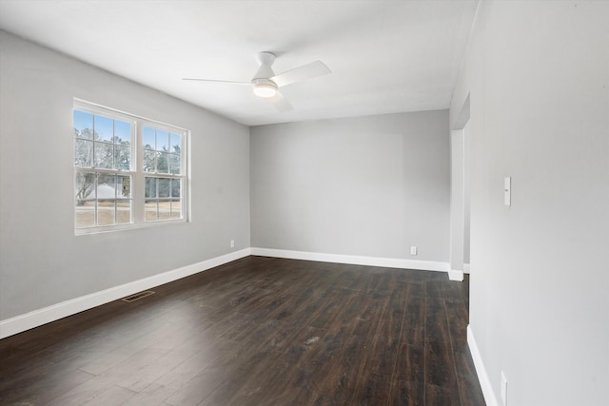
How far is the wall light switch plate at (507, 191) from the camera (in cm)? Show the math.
Endpoints: (507, 176), (507, 206)
Actual span ≈ 14.5 cm
Apparent span = 206 - 176 = 30 px
Focal length ≈ 290 px
Depth = focal length × actual span / apparent span = 290 × 14.5 / 30 = 140.2 cm
